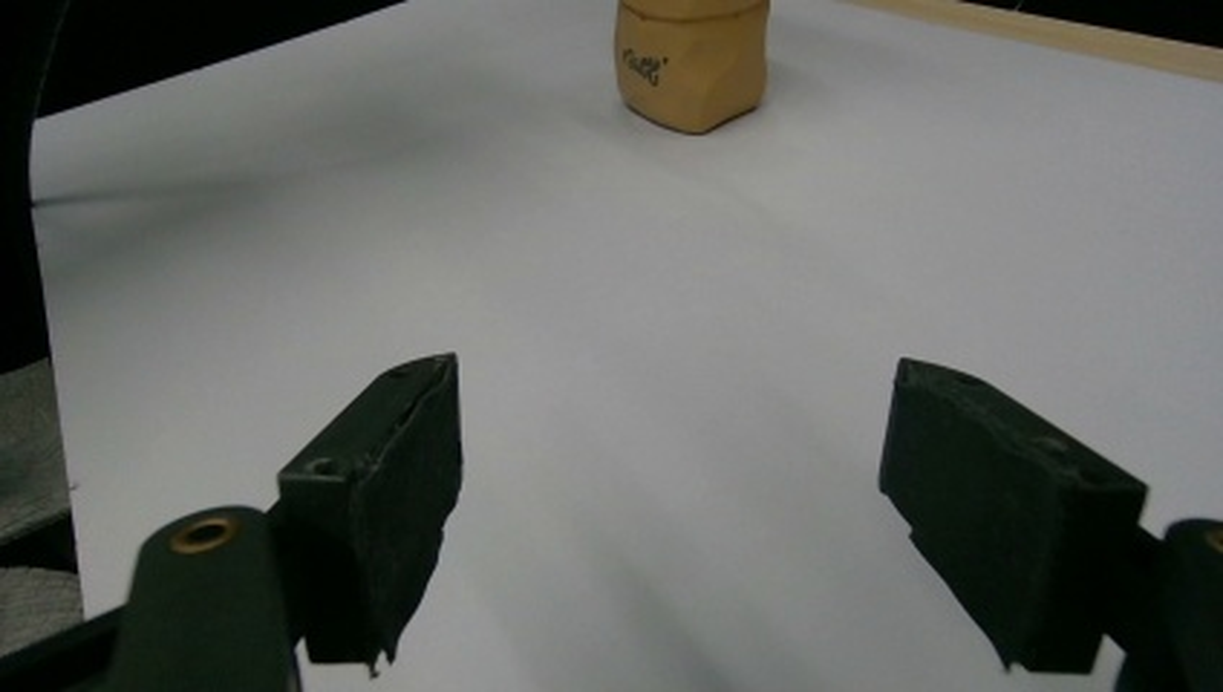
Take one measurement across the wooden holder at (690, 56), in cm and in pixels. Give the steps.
Real size ≈ 7.9 cm
Edge pixels: (615, 67), (765, 67)
Size in pixels = 765 − 615 = 150 px
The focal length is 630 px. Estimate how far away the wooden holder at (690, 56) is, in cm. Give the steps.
Depth = focal length × real size ÷ size in pixels = 630 × 7.9 ÷ 150 = 33.2 cm
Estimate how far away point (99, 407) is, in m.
0.25
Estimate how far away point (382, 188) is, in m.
0.34
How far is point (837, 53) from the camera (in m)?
0.38
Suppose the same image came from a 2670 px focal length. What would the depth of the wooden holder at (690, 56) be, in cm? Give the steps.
Depth = focal length × real size ÷ size in pixels = 2670 × 7.9 ÷ 150 = 140.6 cm
